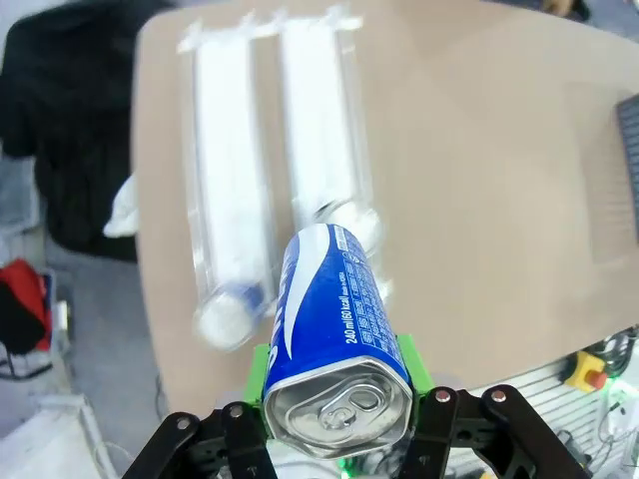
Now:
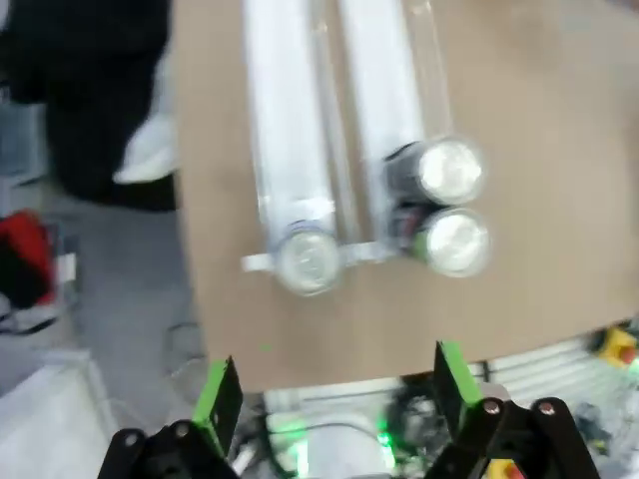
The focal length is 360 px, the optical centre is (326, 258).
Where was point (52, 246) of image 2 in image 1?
[46, 295]
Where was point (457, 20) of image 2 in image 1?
[385, 73]
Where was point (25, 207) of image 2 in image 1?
[22, 255]
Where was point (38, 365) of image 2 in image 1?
[36, 410]
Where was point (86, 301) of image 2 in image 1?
[79, 349]
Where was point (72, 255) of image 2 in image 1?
[64, 305]
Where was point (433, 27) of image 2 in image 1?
[361, 84]
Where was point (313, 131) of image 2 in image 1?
[248, 195]
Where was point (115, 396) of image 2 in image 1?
[110, 440]
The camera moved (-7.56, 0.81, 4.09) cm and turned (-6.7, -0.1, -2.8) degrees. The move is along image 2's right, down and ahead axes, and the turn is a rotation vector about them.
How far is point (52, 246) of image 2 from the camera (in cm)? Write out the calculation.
Same point in image 1: (46, 295)
Lens distortion: too large to triangulate
Depth by eye ≈ 107.4 cm
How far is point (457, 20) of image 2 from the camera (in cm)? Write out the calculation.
Same point in image 1: (385, 73)
Lens distortion: too large to triangulate
Depth by eye ≈ 38.2 cm
